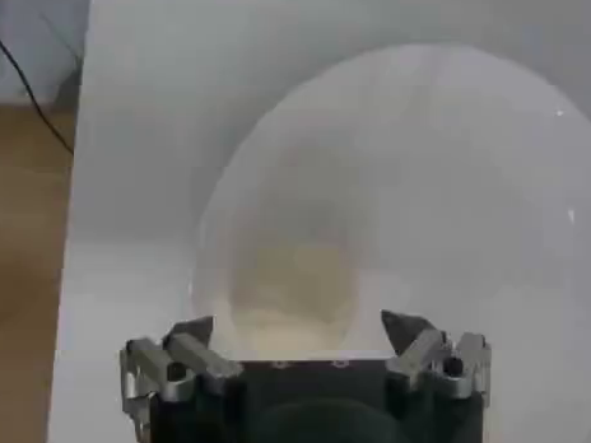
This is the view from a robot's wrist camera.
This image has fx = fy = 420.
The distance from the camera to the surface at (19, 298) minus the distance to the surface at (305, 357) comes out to 68.1 centimeters.
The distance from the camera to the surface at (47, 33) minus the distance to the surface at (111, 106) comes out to 43.9 centimeters.
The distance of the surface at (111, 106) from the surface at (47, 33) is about 59.3 centimeters.
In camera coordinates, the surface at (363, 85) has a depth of 25.5 centimeters.
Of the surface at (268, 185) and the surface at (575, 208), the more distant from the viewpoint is the surface at (575, 208).
